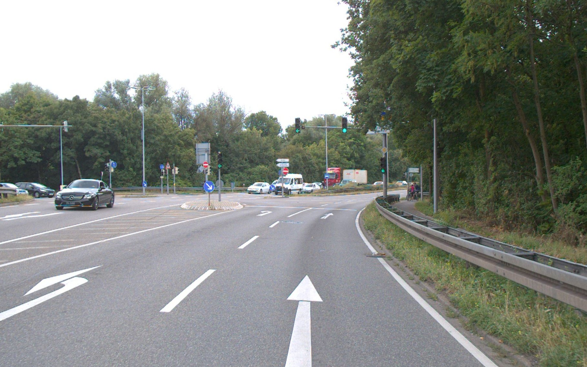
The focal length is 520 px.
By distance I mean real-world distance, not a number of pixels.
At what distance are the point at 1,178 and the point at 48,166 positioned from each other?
8.27 meters

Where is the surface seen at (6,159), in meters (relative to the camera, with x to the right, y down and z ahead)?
(-40.05, -3.22, 72.61)

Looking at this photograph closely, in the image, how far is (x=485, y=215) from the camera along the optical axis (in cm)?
1877

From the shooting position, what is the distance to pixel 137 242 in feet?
42.6

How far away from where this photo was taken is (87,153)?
7202cm

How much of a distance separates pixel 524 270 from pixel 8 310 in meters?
5.82

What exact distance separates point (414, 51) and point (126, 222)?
1186 cm

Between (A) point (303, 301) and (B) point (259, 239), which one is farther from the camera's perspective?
(B) point (259, 239)

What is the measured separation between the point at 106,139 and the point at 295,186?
27.1m

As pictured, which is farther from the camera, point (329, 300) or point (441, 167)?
point (441, 167)

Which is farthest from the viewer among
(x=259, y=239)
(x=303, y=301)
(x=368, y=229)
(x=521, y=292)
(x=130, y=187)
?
(x=130, y=187)

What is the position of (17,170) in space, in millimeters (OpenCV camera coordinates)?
(-35590, -1648, 67143)

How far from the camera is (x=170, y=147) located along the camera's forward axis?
79.6 meters

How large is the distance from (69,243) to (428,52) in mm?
10133

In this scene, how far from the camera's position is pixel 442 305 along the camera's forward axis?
6.86 metres

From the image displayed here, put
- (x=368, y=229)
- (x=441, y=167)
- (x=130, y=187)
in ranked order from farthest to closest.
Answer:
(x=130, y=187) → (x=441, y=167) → (x=368, y=229)

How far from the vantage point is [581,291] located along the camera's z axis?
15.7 feet

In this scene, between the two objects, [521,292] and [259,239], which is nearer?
[521,292]

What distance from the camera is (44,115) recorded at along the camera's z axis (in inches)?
2827

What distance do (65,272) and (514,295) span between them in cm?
663

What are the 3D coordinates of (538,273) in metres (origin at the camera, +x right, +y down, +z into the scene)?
(2.66, 0.93, 5.63)

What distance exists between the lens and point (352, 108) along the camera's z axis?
31043 millimetres

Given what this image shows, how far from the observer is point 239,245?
42.1ft
